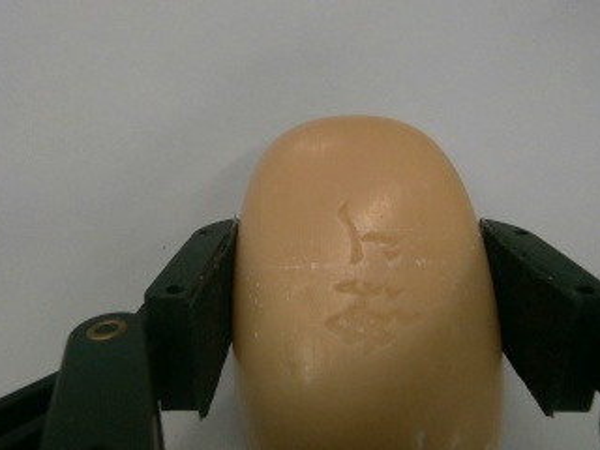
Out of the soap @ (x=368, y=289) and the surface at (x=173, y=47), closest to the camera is the soap @ (x=368, y=289).
